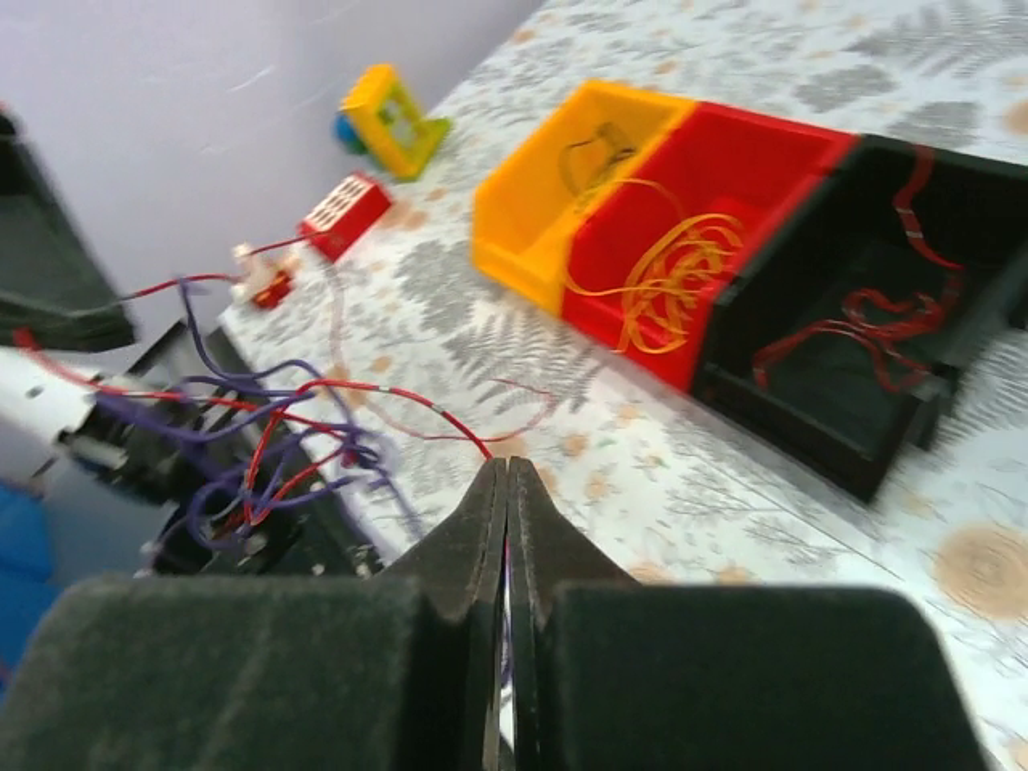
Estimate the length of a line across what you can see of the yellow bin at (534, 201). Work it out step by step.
True size ≈ 18.1 cm
Edges: (498, 280), (626, 87)
Apparent size = √((626 − 498)² + (280 − 87)²) = 232 px
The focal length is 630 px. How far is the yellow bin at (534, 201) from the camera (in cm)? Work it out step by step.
Distance from the camera = focal length × true size / apparent size = 630 × 18.1 / 232 = 49.2 cm
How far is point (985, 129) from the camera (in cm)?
42.5
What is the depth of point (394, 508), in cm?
47.9
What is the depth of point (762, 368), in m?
0.396
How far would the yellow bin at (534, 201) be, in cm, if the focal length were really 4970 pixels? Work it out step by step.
Distance from the camera = focal length × true size / apparent size = 4970 × 18.1 / 232 = 387.7 cm
